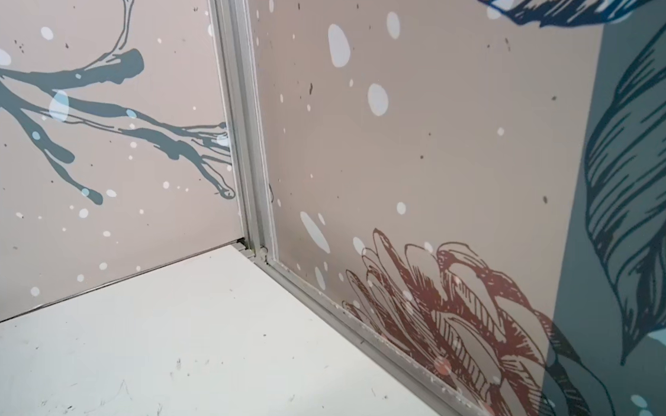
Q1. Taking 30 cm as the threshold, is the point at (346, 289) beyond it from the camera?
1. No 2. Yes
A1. 2.

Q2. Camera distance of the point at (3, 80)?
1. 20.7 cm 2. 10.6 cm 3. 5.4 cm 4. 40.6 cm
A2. 4.

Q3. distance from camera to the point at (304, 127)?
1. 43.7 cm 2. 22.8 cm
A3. 1.

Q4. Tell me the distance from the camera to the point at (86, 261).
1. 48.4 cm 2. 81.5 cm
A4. 1.

